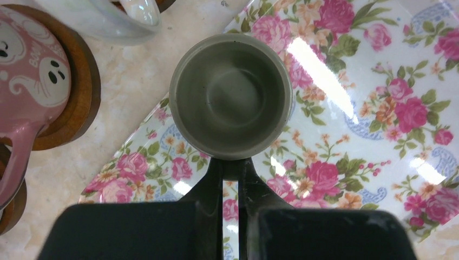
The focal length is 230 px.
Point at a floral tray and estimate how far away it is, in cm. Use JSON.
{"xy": [362, 154], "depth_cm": 18.0}
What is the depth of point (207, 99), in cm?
14.7
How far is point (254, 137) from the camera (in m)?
0.138
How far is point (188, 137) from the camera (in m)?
0.130
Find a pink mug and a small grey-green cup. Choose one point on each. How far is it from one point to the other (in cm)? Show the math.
Pink mug: pixel (35, 81), depth ~ 14.1 cm
Small grey-green cup: pixel (230, 92), depth ~ 14.6 cm
Offset in the image plane ~ 11.9 cm
Depth offset = 14.6 - 14.1 = 0.5 cm
Total distance = sqrt(offset in the image plane**2 + depth offset**2) = sqrt(11.9**2 + 0.5**2) = 11.9 cm
